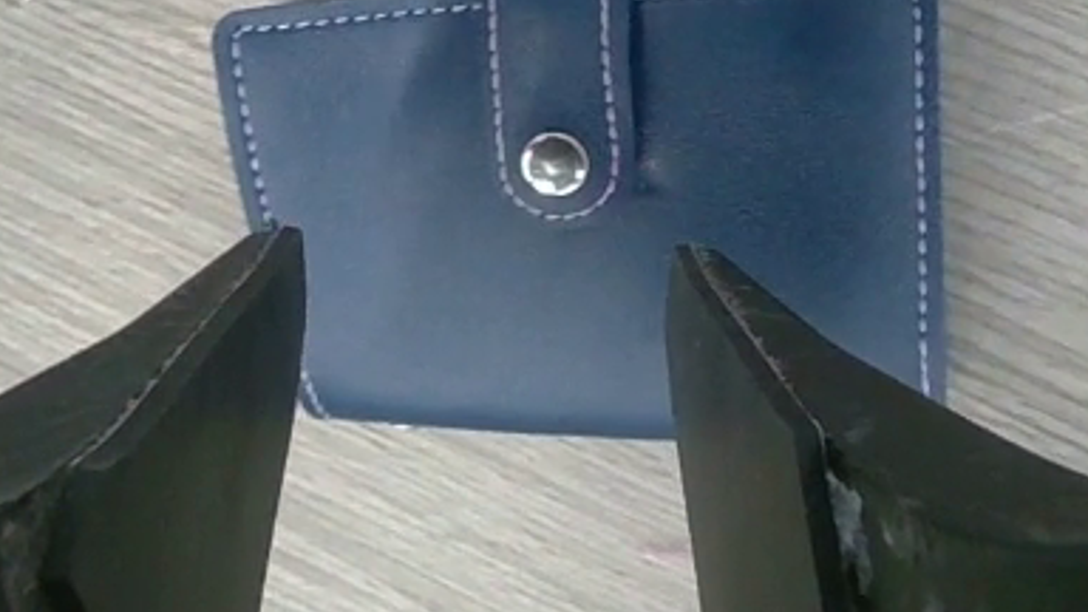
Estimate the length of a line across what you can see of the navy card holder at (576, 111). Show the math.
Real span ~ 10.5 cm
Edges: (244, 203), (935, 181)
Apparent span = sqrt((935 - 244)**2 + (203 - 181)**2) = 691 px
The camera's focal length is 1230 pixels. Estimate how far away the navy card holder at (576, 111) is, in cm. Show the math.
Distance = focal length * real span / apparent span = 1230 * 10.5 / 691 = 18.7 cm
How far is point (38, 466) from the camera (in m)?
0.079
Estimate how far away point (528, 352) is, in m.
0.191
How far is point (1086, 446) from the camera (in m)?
0.190
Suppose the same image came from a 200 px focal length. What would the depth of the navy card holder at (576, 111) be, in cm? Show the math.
Distance = focal length * real span / apparent span = 200 * 10.5 / 691 = 3.0 cm
